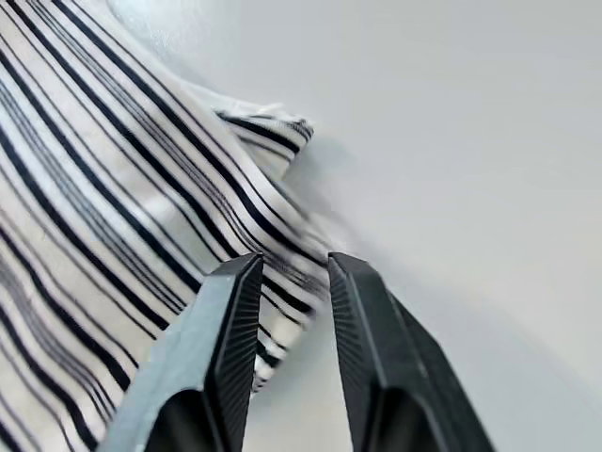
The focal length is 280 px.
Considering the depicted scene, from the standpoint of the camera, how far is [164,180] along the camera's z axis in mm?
125

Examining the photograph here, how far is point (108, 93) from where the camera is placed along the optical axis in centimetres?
13.5

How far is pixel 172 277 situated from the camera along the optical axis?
0.389 ft

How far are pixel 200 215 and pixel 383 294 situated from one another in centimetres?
8.6

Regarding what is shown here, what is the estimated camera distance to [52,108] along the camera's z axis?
0.134 m

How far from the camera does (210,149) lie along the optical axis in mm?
127

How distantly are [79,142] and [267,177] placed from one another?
87 millimetres

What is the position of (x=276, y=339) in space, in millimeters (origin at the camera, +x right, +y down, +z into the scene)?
(-9, 37, 111)

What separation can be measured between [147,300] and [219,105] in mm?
93

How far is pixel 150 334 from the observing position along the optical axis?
4.61 inches

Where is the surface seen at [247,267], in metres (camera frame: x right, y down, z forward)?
(-0.015, 0.007, 0.082)

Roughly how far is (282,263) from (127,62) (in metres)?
0.125

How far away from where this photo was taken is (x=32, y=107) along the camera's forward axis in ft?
0.441

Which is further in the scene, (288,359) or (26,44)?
(26,44)

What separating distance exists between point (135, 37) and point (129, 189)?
3.30 inches

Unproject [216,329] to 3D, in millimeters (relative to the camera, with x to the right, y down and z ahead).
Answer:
(-17, 18, 61)

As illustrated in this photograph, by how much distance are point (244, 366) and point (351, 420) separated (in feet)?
0.094

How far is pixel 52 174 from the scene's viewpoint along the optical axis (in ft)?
0.412

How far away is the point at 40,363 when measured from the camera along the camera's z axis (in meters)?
0.117
